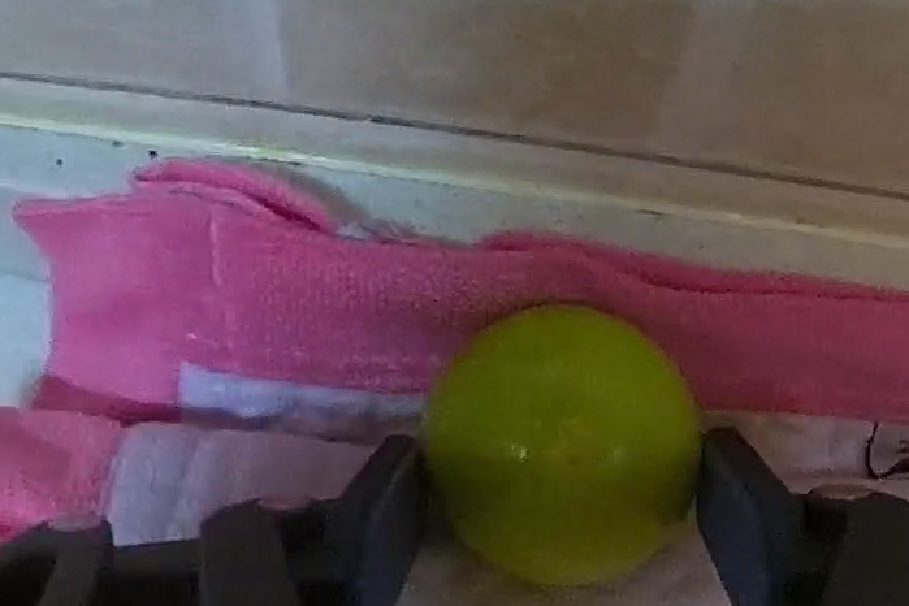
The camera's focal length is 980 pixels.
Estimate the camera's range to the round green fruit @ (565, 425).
5.5 inches.

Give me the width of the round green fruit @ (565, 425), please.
1.6 inches.

